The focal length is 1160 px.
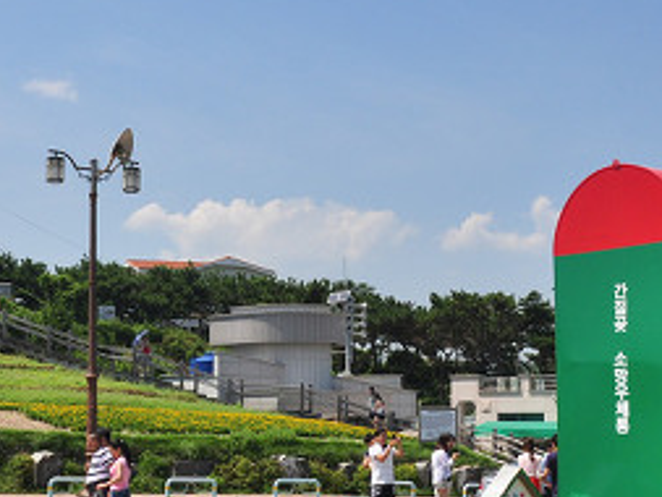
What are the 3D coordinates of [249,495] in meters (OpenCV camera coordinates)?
(-1.95, 5.96, 27.72)

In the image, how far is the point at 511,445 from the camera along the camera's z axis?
144 ft

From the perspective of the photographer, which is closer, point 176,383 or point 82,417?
point 82,417

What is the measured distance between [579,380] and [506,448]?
28344mm

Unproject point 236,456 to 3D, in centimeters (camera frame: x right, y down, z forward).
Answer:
(-242, 534, 2953)

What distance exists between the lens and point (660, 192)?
1503 cm

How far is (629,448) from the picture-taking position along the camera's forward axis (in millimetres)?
15139

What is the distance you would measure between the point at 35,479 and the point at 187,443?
4505mm

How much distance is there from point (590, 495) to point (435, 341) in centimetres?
6015

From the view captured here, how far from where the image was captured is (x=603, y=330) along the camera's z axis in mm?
15659

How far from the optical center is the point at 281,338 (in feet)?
150

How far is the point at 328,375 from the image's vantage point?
4671cm

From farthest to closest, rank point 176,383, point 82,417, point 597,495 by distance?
point 176,383 > point 82,417 > point 597,495

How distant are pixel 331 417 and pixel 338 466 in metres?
12.0

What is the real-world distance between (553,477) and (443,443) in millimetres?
1802

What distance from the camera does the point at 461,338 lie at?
74.3 metres

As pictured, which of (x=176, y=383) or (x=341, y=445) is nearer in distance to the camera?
(x=341, y=445)

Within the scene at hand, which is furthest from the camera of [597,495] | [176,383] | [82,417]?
[176,383]

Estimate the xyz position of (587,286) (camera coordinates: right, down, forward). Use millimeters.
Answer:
(3294, 513, 15899)

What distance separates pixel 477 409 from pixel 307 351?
11304mm

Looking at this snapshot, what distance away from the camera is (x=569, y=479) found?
15.7m

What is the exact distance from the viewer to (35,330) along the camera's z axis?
161 ft

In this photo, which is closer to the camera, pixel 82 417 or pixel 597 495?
pixel 597 495
